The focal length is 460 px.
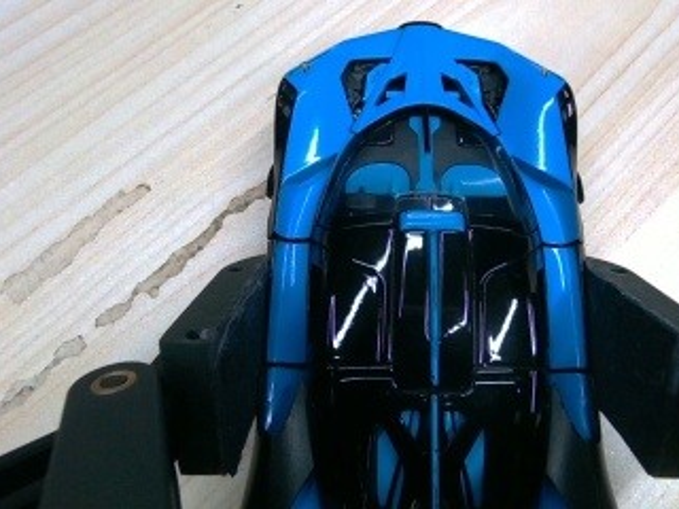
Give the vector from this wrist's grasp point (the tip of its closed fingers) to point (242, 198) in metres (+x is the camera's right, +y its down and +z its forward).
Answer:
(-0.045, -0.023, 0.015)

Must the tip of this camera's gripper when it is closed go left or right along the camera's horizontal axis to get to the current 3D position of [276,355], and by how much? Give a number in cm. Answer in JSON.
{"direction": "left", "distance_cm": 3.0}

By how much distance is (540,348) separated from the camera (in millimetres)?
73

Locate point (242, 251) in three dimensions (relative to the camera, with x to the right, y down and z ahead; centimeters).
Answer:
(-2.5, -0.1, 12.2)

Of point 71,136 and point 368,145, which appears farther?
point 71,136

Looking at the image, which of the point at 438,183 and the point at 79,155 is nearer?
the point at 438,183

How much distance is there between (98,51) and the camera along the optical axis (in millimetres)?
149

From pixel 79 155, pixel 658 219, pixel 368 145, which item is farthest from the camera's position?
pixel 79 155

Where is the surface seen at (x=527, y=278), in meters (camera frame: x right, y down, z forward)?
(0.032, 0.004, 0.076)

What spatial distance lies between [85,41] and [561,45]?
5.72 inches

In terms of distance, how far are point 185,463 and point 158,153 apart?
3.65 inches

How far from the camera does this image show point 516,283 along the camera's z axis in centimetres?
7.5

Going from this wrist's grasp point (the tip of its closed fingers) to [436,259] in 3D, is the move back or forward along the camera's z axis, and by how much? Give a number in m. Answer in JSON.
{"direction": "back", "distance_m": 0.038}

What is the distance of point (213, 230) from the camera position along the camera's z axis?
125 mm

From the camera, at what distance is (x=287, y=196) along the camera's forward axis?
3.43 inches

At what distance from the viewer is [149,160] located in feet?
0.441

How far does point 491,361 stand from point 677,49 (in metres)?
0.118

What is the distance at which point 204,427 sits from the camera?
0.066 metres

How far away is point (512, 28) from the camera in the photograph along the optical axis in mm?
133

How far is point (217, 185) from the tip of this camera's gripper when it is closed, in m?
0.061

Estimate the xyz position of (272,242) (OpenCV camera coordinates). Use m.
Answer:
(-0.012, -0.002, 0.087)

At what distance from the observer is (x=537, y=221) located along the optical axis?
0.080 m

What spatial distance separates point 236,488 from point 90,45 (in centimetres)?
13.8

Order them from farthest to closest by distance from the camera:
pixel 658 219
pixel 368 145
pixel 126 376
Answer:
1. pixel 658 219
2. pixel 368 145
3. pixel 126 376

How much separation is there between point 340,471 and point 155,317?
0.228 feet

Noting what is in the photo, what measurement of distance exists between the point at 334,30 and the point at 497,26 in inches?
1.93

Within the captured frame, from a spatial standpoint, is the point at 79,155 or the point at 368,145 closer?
the point at 368,145
